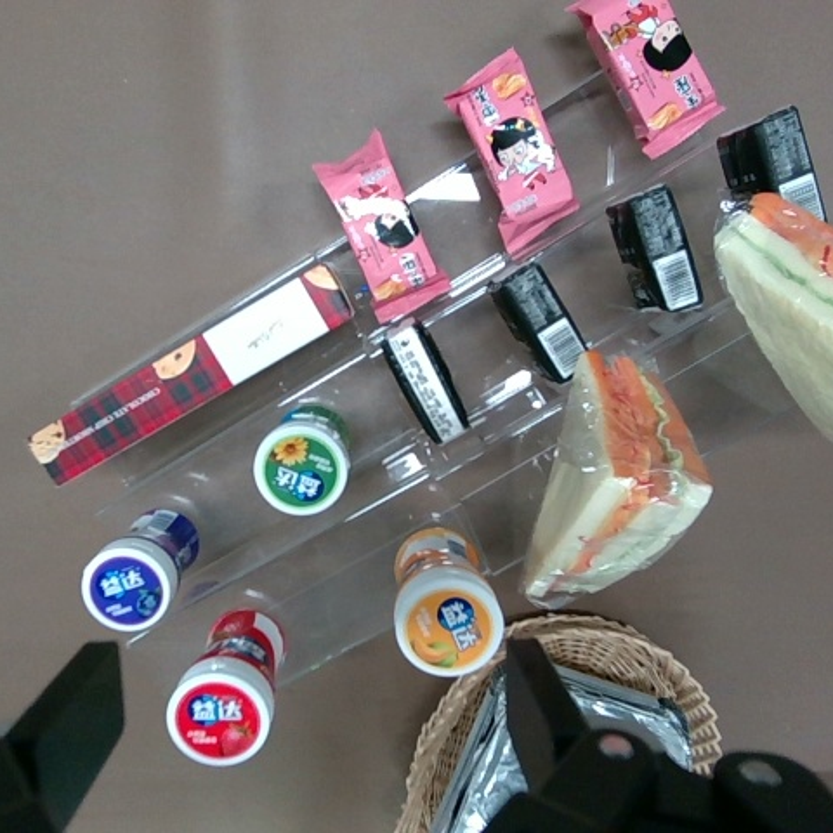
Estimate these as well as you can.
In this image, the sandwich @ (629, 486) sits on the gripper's right.
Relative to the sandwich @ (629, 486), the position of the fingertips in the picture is lower.
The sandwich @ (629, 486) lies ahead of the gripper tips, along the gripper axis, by 15 cm.
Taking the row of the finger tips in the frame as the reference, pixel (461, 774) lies below it.
